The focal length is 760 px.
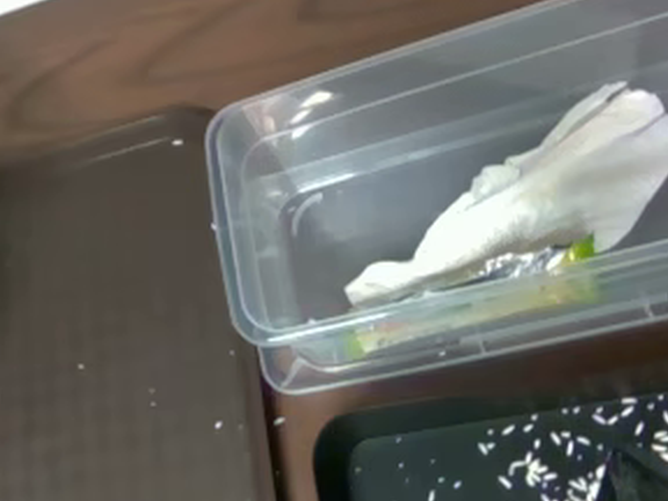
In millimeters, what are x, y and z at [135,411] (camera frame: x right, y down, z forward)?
(-120, 98, 445)

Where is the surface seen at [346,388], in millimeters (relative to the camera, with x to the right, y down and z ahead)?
(6, 76, 426)

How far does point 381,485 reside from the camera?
405 mm

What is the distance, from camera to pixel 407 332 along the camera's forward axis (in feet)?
1.319

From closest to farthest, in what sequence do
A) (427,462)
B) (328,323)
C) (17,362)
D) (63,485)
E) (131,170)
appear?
(328,323) < (427,462) < (63,485) < (17,362) < (131,170)

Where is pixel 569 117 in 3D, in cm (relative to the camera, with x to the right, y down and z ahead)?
(12.4, -7.2, 42.8)

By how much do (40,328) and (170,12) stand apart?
254 mm

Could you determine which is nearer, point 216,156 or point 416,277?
point 216,156

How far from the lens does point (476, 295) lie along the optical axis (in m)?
0.369

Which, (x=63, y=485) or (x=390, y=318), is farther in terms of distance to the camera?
(x=63, y=485)

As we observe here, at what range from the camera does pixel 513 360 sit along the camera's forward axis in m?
0.414

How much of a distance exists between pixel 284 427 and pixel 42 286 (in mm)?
195

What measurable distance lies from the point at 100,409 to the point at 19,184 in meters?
0.184

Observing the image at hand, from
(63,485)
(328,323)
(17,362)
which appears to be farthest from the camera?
(17,362)

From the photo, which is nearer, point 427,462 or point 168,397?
point 427,462

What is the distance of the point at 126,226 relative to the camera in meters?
0.492

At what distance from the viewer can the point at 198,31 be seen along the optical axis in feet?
1.779

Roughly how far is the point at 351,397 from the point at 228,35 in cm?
27.5

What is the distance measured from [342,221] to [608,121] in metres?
0.154

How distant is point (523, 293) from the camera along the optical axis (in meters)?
0.376

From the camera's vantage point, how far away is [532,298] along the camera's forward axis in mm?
383

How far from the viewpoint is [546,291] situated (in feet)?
1.235

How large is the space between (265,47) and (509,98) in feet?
0.584
